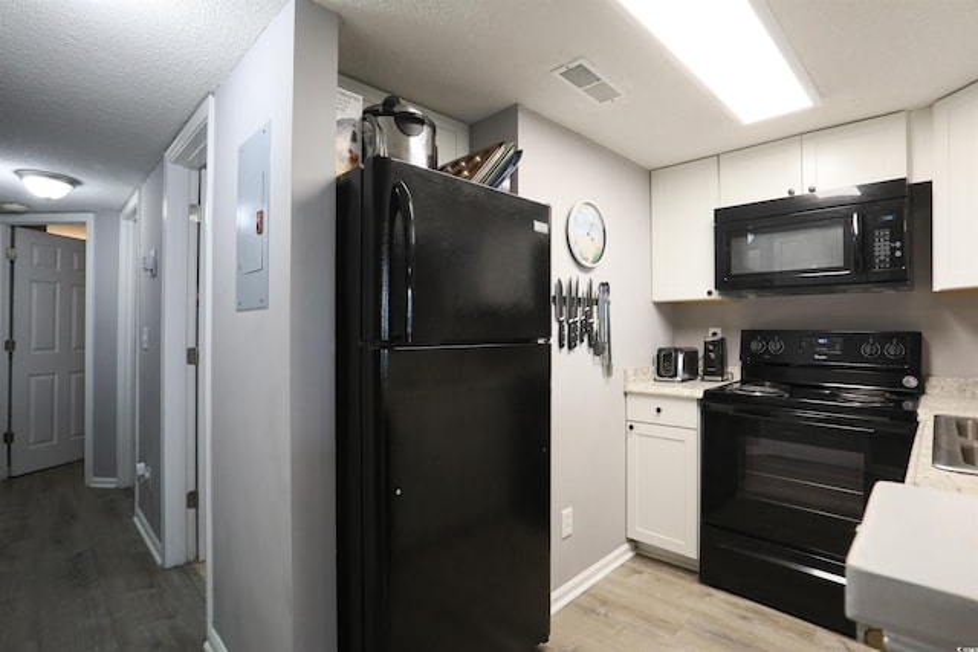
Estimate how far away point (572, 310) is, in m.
2.268
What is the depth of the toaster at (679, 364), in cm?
276.6
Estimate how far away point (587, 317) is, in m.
2.385
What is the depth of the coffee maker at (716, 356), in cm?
277.1
